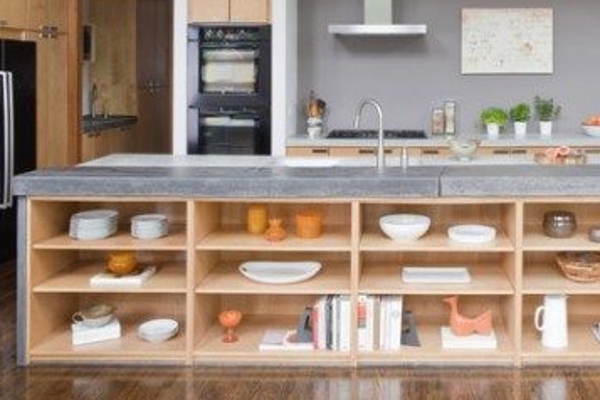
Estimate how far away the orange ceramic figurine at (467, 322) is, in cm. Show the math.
Edges: (448, 316), (493, 316)
Actual span ≈ 20.4 cm
Span in pixels = 493 - 448 = 45 px
Focal length ≈ 730 px
Depth = focal length * actual span / span in pixels = 730 * 20.4 / 45 = 330.9 cm
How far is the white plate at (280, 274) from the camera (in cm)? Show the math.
Edges: (238, 271), (320, 271)
Actual span ≈ 37.6 cm
Span in pixels = 320 - 238 = 82 px
Depth = focal length * actual span / span in pixels = 730 * 37.6 / 82 = 334.7 cm
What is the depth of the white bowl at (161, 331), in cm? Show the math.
Edges: (137, 330), (179, 330)
Actual span ≈ 19.3 cm
Span in pixels = 179 - 137 = 42 px
Depth = focal length * actual span / span in pixels = 730 * 19.3 / 42 = 335.5 cm
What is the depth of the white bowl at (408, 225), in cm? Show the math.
Edges: (379, 226), (430, 226)
Actual span ≈ 23.1 cm
Span in pixels = 430 - 379 = 51 px
Depth = focal length * actual span / span in pixels = 730 * 23.1 / 51 = 330.6 cm
